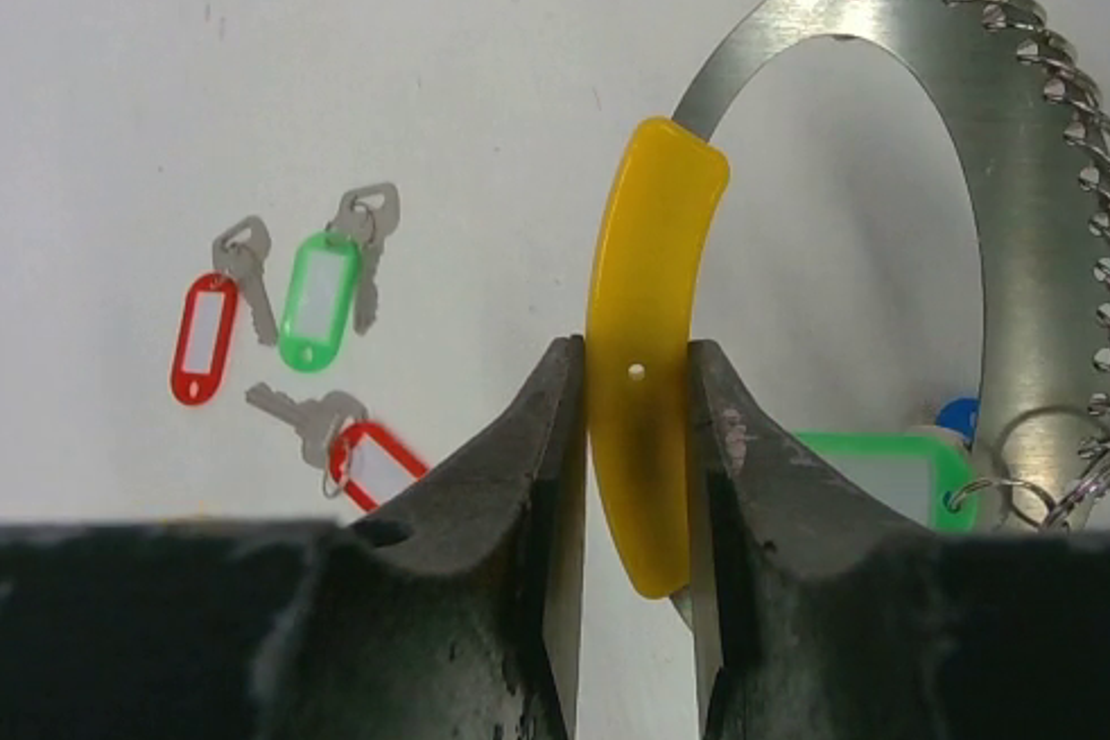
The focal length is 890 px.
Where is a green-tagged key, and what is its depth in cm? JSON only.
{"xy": [333, 270], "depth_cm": 30.0}
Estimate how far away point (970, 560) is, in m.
0.033
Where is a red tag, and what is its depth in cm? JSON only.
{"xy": [213, 302], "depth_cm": 32.1}
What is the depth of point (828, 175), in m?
0.249
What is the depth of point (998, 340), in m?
0.147
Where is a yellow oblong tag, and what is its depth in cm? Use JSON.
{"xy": [670, 179], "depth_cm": 13.7}
